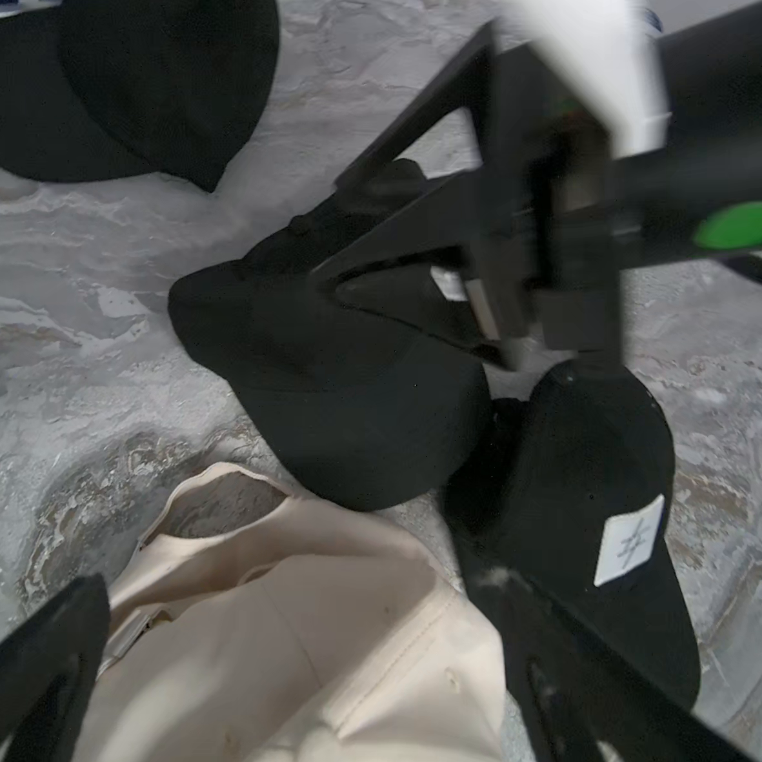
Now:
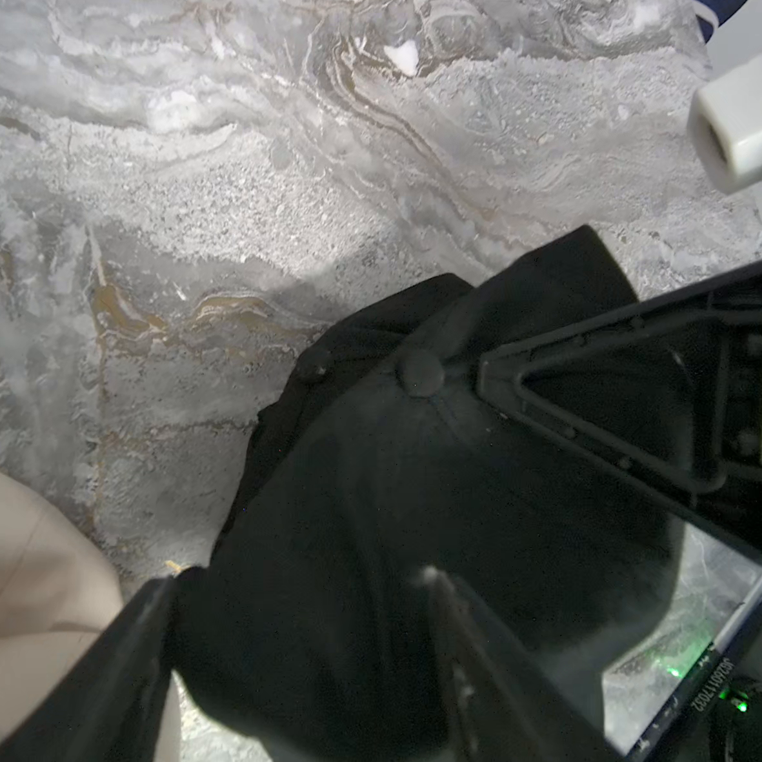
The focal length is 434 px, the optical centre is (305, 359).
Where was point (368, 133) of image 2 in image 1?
hidden
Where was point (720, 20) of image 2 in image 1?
out of view
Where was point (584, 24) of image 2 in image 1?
hidden
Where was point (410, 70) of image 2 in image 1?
hidden
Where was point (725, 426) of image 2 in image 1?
moved
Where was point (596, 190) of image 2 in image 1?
[691, 334]
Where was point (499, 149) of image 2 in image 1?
hidden
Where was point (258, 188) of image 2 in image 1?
hidden
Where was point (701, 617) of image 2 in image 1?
out of view
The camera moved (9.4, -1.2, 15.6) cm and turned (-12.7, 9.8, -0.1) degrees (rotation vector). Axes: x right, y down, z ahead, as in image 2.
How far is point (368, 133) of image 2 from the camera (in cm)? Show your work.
In image 1: hidden, so can't triangulate
Depth: about 21.9 cm
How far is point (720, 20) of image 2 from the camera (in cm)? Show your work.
In image 1: out of view, so can't triangulate
Depth: about 38.4 cm
